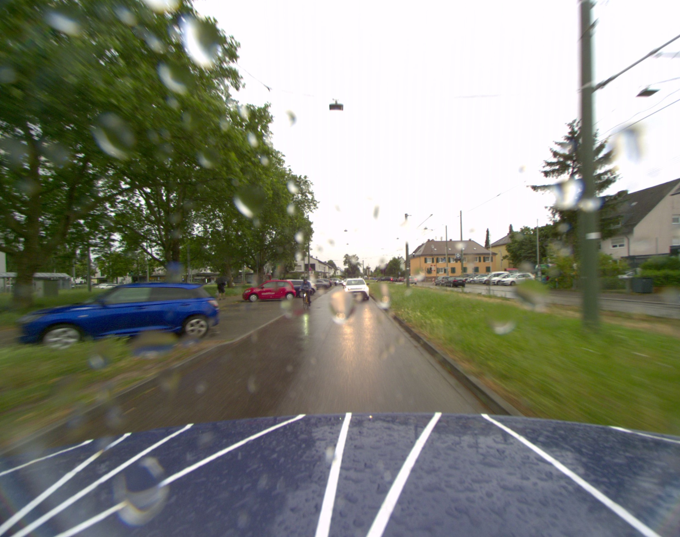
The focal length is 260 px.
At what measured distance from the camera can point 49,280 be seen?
2346 cm

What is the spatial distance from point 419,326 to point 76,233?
729 inches

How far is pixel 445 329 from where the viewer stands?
6.13 meters

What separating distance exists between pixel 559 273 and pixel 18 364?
31000 millimetres

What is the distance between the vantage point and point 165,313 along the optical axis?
6.63 metres

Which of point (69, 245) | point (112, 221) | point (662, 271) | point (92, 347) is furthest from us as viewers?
point (112, 221)

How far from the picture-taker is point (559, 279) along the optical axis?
22810mm

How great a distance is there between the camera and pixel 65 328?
574 cm

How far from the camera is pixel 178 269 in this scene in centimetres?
2195

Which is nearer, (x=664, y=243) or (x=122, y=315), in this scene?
(x=122, y=315)

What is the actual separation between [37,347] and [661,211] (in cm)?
5840

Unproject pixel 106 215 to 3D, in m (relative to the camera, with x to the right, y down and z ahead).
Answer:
(-17.41, -3.91, 20.65)

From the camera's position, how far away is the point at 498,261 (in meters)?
75.7

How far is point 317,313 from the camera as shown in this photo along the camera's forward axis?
14239 mm

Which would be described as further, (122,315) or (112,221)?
(112,221)

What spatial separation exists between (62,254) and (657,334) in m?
26.6

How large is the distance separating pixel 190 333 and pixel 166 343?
905 mm

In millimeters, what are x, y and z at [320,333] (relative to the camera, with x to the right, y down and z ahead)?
(-606, 2012, 8142)

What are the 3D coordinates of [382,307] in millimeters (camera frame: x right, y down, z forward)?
(2140, 1986, 13198)

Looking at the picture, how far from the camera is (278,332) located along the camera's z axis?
28.4ft

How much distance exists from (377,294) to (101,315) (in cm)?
1587

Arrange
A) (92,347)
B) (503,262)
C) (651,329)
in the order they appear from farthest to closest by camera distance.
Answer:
(503,262)
(651,329)
(92,347)

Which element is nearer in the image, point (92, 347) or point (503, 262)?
point (92, 347)
